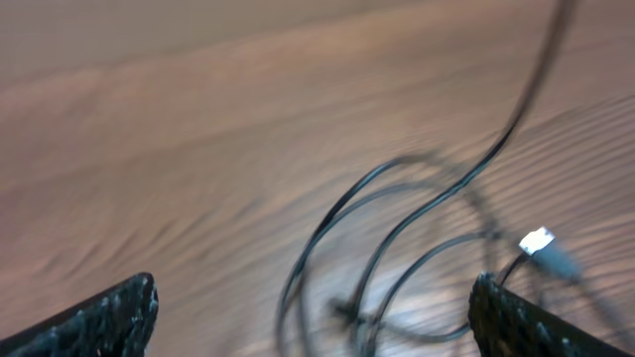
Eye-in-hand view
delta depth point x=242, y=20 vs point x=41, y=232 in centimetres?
13.9
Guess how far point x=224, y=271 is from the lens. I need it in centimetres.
26.3
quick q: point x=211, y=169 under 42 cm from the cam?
yes
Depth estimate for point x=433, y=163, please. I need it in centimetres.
31.7
